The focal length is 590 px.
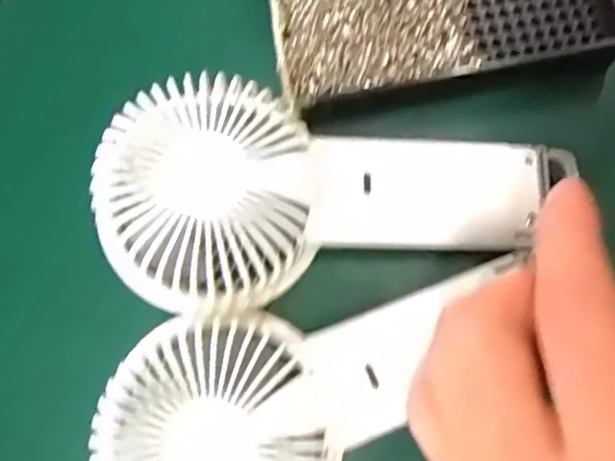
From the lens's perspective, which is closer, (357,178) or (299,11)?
(357,178)

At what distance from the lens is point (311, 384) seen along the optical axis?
0.643 ft

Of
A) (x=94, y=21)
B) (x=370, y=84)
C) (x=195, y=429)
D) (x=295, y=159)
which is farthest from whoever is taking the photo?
(x=94, y=21)

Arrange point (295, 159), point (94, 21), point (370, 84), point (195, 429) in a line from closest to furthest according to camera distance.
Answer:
point (195, 429), point (295, 159), point (370, 84), point (94, 21)

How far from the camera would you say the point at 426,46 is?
23.9 centimetres

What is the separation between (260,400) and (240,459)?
1.9 centimetres

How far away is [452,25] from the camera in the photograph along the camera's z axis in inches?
9.49

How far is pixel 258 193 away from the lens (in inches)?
7.97

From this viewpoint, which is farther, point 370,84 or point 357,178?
point 370,84

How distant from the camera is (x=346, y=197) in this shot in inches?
8.32

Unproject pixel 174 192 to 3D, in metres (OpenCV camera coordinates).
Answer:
(-0.045, -0.013, 0.201)

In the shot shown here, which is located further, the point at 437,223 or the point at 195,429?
the point at 437,223

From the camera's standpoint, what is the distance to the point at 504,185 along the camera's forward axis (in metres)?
0.219

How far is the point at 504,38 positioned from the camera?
0.244m

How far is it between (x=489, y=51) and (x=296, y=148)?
0.097 meters

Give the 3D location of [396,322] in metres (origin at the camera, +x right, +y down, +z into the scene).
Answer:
(0.031, 0.032, 0.209)

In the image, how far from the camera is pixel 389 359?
20.2 cm

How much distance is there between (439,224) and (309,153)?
0.055m

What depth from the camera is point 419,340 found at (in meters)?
0.206

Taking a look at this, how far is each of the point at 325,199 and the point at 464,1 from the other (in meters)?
0.108

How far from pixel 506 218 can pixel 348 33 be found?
9.4cm

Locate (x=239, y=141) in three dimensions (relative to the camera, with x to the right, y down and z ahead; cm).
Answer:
(-2.4, -3.1, 20.6)

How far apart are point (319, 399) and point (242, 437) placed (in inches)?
1.09
